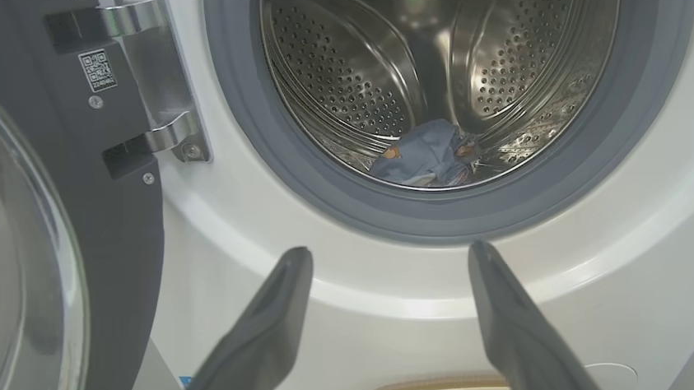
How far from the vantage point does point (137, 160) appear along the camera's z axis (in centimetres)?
29.4

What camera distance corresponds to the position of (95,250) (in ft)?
0.863

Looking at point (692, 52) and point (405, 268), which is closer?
point (692, 52)

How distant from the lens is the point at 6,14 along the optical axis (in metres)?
0.209

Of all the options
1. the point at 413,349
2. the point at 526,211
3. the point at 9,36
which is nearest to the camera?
the point at 9,36

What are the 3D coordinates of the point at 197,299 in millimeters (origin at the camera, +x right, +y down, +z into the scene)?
(-143, 103, 411)

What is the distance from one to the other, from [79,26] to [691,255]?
1.621ft

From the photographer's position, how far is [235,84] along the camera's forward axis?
31.4 cm

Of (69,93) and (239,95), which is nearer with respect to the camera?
(69,93)

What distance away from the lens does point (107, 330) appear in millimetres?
280

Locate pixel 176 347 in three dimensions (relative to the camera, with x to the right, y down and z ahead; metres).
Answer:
(-0.182, 0.166, 0.455)

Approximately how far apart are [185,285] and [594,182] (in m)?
0.383

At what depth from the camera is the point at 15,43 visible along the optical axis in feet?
0.699

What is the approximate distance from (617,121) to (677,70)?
0.171 feet

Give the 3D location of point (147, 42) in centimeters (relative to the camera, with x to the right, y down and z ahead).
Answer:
(-13.4, -10.3, 29.5)

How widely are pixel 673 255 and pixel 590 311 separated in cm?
9.3

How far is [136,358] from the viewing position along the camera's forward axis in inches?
12.14

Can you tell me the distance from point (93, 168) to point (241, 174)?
0.115m

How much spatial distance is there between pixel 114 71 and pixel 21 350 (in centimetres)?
16.4

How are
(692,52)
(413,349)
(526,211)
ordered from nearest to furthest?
(692,52) → (526,211) → (413,349)

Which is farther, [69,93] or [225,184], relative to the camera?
[225,184]

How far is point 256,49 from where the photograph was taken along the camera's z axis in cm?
30.0

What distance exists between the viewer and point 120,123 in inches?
10.76
